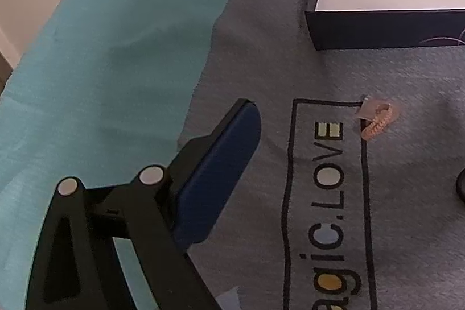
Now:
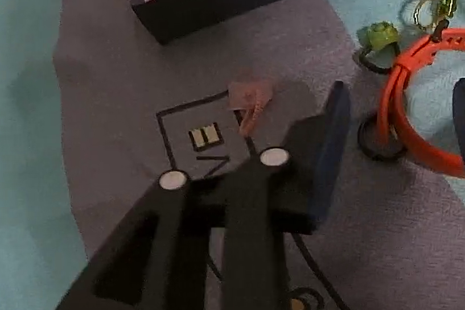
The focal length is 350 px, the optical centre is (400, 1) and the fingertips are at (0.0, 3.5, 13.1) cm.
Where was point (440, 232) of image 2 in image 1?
out of view
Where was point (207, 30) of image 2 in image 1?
[359, 51]
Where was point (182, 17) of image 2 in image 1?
[342, 34]
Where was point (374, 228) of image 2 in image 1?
[436, 246]
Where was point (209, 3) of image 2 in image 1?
[367, 30]
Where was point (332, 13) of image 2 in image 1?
out of view
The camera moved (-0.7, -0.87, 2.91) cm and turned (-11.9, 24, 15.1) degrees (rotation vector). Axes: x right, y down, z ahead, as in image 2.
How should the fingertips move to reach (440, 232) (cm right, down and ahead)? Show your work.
Match in image 1: out of view, so can't triangulate
Estimated depth ≈ 11.6 cm
Right of the camera ≈ 1.6 cm
Down from the camera ≈ 9.2 cm
From the fingertips = (right, down, depth) - fingertips = (1.6, 9.2, 11.6) - (0.0, 3.5, 13.1) = (1.6, 5.7, -1.5) cm
Between the fingers? no
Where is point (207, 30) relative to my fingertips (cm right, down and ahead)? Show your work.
Match in image 1: (359, 51)
Lens distortion: too large to triangulate
Estimated depth ≈ 15.8 cm
Right of the camera ≈ -9.8 cm
Down from the camera ≈ 1.5 cm
From the fingertips = (right, down, depth) - fingertips = (-9.8, 1.5, 15.8) - (0.0, 3.5, 13.1) = (-9.8, -2.0, 2.7) cm
Between the fingers? no
